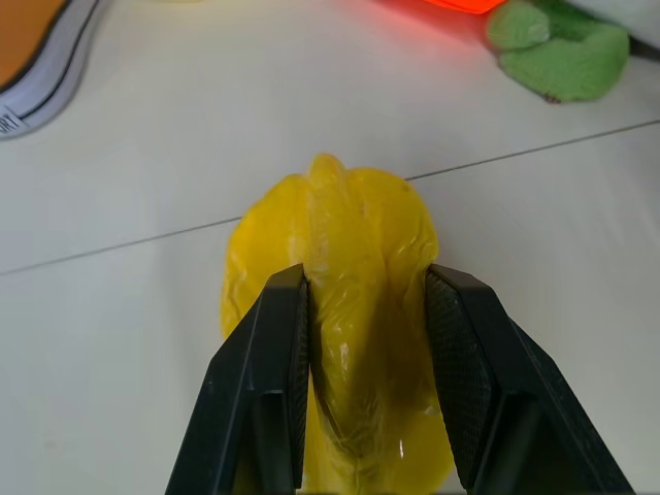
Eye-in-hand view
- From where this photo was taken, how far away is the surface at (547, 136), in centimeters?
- Approximately 18.4 centimeters
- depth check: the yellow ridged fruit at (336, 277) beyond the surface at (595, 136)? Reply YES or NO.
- NO
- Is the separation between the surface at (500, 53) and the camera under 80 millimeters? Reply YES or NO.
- NO
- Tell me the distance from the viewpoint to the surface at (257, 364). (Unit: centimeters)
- Approximately 6.5 centimeters
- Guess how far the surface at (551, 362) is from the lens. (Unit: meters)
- Approximately 0.066 meters
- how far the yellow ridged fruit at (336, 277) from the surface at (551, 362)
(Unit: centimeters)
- Approximately 4.2 centimeters
